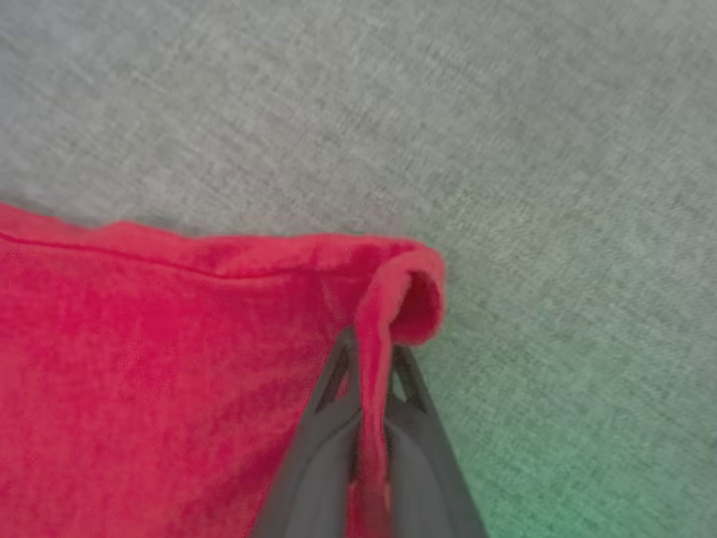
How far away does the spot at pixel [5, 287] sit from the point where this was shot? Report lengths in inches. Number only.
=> 3.8
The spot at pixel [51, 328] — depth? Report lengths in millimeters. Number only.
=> 95
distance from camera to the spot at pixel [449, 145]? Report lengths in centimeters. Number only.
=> 11.0
